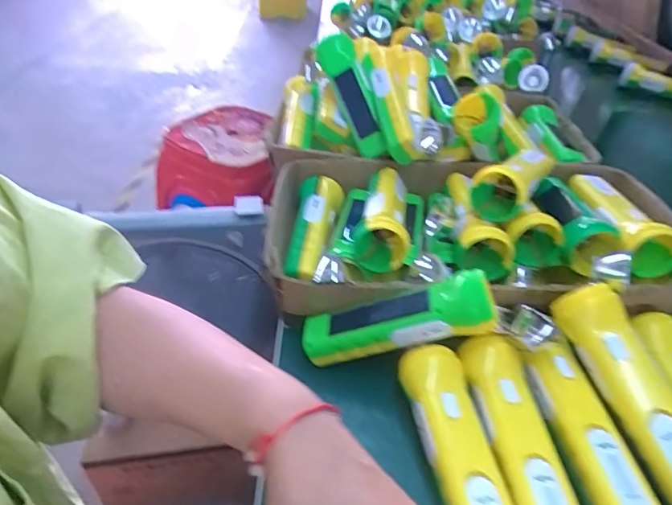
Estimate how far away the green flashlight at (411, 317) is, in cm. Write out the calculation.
Edges: (301, 337), (494, 298)
Real size ≈ 16.9 cm
Size in the image = sqrt((494 - 301)^2 + (337 - 298)^2) = 197 px
Focal length ≈ 480 px
Distance = focal length * real size / size in the image = 480 * 16.9 / 197 = 41.2 cm
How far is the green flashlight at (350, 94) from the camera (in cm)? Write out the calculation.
Edges: (329, 35), (372, 158)
Real size ≈ 16.3 cm
Size in the image = sqrt((372 - 329)^2 + (158 - 35)^2) = 130 px
Distance = focal length * real size / size in the image = 480 * 16.3 / 130 = 60.2 cm
